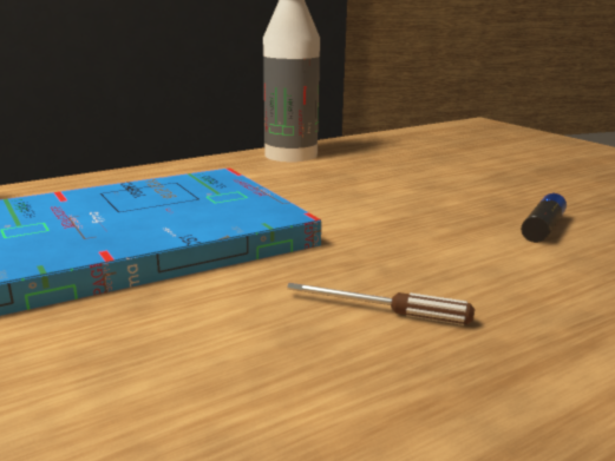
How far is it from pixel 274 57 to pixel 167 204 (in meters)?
0.244

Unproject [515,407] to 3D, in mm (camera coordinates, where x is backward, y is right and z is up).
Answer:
(-292, 97, -83)

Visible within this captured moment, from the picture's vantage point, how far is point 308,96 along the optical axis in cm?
67.7

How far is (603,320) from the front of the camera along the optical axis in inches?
14.67

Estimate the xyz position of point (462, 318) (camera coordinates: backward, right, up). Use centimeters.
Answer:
(-35.7, 8.8, -5.0)

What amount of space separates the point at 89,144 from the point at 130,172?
1.244 feet

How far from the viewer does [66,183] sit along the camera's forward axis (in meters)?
0.610

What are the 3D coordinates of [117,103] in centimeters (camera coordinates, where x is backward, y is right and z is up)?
(-99.1, -29.6, 19.8)

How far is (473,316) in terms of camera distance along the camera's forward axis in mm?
359

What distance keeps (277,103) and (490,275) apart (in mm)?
336

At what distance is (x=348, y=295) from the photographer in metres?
0.380

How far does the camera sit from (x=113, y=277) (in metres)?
0.395

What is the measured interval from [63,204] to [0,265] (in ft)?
0.379

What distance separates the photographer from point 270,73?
67.1 cm

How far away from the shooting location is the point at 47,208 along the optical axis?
481 millimetres

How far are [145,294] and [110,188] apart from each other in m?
0.168

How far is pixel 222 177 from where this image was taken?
56.4 centimetres
